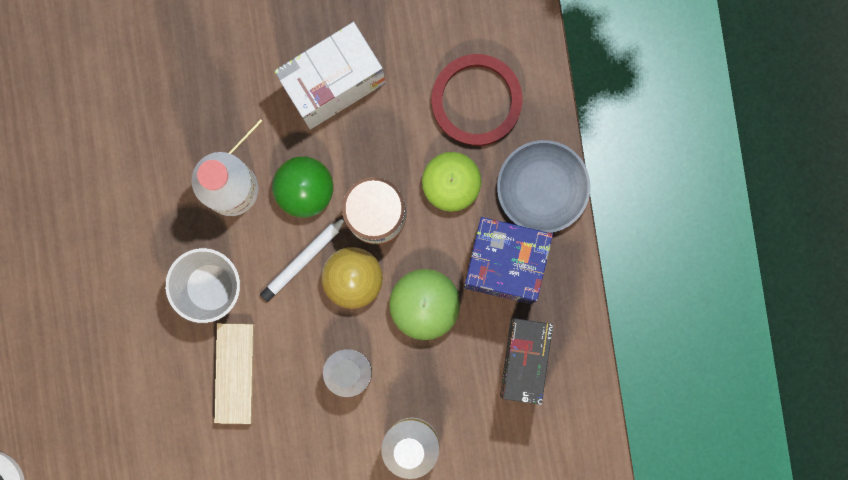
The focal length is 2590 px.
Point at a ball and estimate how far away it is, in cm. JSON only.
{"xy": [302, 187], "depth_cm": 277.8}
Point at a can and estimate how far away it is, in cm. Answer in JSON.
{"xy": [374, 210], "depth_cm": 272.1}
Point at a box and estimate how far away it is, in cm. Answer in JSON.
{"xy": [508, 261], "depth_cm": 264.0}
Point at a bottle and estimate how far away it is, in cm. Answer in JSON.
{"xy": [347, 372], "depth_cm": 272.5}
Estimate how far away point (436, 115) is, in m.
2.823
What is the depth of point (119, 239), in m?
2.845
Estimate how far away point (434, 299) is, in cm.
276.9
